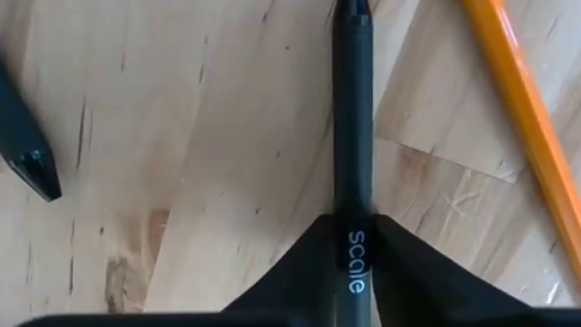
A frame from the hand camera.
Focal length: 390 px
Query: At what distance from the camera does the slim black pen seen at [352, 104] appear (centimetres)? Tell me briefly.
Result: I'd estimate 9.5 cm.
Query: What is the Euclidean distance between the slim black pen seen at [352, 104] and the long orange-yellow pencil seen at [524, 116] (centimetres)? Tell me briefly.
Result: That's roughly 4.6 cm.
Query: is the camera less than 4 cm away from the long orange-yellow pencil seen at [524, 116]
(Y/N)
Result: N
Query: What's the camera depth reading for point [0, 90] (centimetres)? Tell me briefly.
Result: Roughly 10.0 cm.
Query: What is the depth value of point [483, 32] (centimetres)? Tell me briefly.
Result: I'd say 9.4 cm.
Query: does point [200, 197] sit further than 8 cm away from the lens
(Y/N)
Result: Y
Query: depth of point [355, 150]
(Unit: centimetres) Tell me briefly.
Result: About 9.7 cm from the camera.
